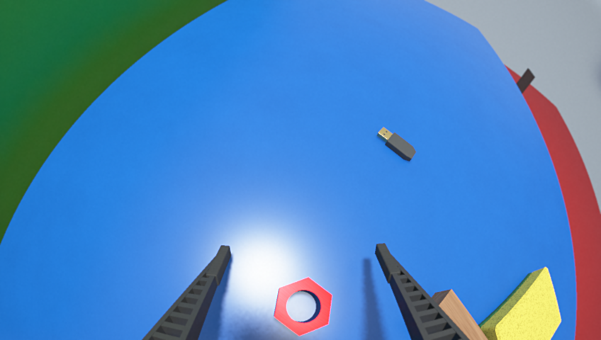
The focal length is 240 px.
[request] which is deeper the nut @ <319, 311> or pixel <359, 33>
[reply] pixel <359, 33>
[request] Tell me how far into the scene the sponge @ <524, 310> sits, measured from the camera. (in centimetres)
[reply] about 11.9 cm
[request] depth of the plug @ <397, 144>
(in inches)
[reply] about 8.6 in
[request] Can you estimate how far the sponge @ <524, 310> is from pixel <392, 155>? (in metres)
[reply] about 0.199 m
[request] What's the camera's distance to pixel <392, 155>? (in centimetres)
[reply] about 21.9 cm
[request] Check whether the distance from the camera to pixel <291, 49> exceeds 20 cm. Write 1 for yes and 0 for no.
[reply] 1
